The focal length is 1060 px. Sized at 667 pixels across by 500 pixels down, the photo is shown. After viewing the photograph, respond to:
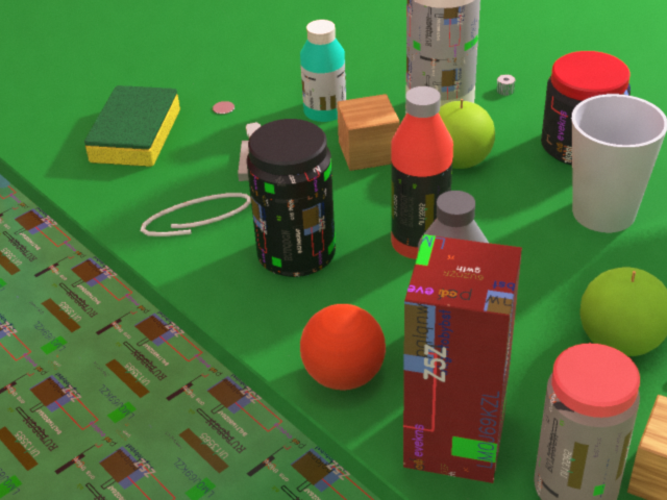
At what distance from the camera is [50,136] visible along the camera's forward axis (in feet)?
3.892

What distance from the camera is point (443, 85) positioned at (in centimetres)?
112.7

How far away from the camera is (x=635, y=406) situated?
0.717 metres

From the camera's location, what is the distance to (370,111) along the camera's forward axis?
3.615 ft

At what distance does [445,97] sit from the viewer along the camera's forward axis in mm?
1136

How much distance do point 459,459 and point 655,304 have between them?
210mm

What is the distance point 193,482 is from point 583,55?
1.029 metres

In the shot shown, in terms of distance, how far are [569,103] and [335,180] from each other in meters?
0.250

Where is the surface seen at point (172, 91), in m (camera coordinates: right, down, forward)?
(-0.182, -0.180, 1.194)

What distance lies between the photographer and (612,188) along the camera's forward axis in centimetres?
98.2

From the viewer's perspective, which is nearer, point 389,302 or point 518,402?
point 518,402

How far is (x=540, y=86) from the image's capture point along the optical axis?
1224 mm

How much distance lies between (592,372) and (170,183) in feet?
1.794

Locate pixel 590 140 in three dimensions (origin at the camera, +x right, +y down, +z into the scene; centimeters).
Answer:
(23.2, -9.9, 95.5)

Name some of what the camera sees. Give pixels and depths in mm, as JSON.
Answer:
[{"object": "block", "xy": [367, 130], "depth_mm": 1086}, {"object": "gear", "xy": [505, 84], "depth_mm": 1205}]

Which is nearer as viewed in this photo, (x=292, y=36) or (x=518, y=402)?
(x=518, y=402)

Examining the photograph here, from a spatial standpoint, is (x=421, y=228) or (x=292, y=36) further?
(x=292, y=36)

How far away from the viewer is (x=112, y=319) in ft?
6.819
